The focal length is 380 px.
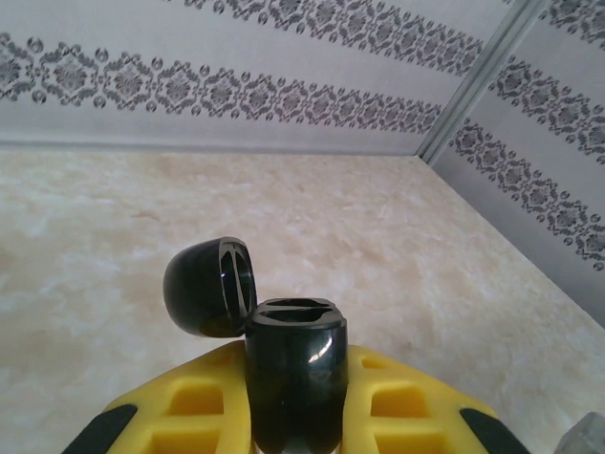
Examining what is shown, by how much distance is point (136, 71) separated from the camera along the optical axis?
0.43 meters

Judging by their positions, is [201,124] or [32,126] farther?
[201,124]

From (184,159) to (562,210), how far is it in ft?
2.11

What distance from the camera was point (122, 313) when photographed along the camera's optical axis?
1.001 feet

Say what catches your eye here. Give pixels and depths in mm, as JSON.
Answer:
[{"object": "black case", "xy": [293, 360], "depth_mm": 65}]

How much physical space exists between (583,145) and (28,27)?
79.2cm

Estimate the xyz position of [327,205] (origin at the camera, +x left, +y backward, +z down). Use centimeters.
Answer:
(-3.5, -53.7, -3.0)

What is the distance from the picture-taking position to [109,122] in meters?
0.46

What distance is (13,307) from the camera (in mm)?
276

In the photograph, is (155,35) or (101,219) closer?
(101,219)

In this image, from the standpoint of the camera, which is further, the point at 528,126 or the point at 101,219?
the point at 528,126

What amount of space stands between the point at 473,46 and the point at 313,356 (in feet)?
2.62

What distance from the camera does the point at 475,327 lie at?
46.5 centimetres

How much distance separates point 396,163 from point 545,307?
1.151ft

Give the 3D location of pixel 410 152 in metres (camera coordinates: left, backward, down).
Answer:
(-0.243, -0.853, -0.168)

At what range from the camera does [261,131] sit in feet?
1.95

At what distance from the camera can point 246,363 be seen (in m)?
0.07

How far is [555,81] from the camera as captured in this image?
2.163 feet
